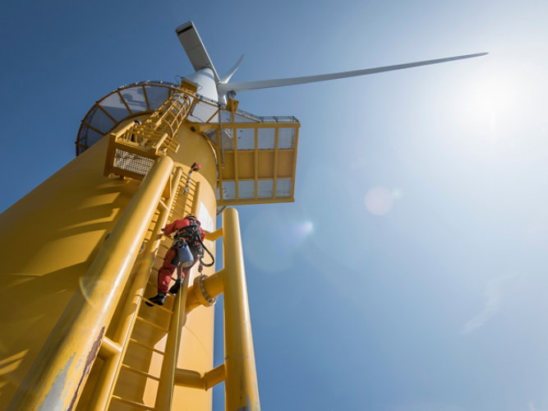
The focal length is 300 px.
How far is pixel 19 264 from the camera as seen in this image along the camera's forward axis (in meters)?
3.73

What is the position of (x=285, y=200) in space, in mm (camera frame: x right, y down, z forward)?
(536, -249, 13891)

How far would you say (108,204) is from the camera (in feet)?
16.7

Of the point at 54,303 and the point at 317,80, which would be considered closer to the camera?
the point at 54,303

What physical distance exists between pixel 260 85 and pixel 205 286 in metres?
15.3

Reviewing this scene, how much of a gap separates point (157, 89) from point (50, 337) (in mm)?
10348

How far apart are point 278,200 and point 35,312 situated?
1117cm

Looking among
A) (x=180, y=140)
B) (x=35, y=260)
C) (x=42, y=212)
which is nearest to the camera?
(x=35, y=260)

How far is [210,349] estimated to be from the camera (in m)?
5.07

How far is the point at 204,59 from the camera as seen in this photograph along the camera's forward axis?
22.3 meters

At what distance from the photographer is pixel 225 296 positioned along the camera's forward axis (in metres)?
3.44

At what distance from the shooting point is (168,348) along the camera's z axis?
128 inches

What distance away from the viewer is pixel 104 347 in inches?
91.7

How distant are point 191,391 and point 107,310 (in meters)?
2.57

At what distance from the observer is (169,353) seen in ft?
10.5

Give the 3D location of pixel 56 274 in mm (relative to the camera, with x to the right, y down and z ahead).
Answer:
(-2637, 831, 3611)

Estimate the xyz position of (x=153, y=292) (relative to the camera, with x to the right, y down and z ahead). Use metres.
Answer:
(-1.76, 1.26, 4.34)

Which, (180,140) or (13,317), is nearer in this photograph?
(13,317)

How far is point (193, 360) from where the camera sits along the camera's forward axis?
4.30m

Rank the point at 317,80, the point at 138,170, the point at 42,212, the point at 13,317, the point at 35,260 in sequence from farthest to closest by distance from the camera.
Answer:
the point at 317,80, the point at 138,170, the point at 42,212, the point at 35,260, the point at 13,317

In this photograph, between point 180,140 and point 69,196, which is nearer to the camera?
point 69,196

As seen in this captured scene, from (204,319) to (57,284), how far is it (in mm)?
2351

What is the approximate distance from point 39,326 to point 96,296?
172 cm
